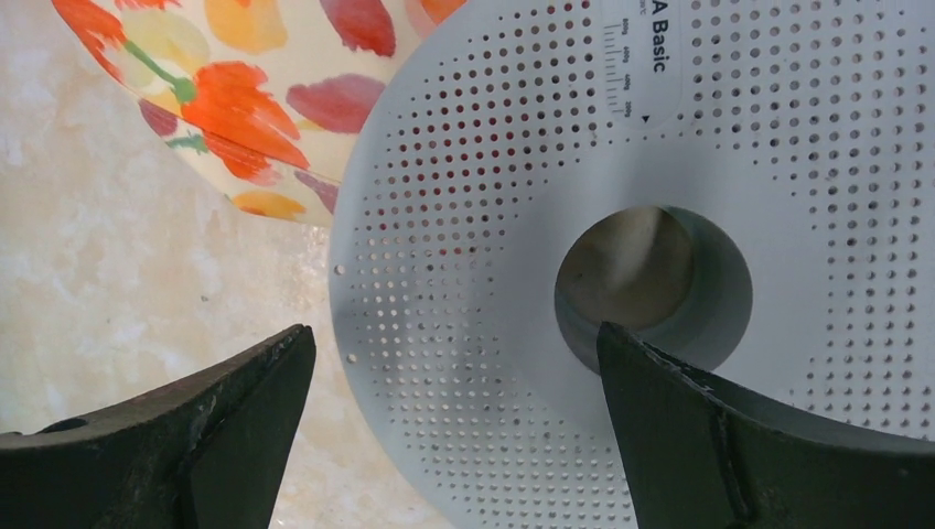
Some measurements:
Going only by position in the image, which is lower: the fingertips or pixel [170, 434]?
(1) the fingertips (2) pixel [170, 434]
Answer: 2
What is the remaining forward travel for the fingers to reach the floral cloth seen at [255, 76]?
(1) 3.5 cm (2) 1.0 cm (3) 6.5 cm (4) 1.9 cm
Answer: 3
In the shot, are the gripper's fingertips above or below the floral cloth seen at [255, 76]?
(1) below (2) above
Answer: 1
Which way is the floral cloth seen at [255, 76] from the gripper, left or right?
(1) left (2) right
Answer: 1
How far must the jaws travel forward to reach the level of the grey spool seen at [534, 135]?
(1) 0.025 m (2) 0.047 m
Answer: 1
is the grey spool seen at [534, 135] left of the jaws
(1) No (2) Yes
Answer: 1
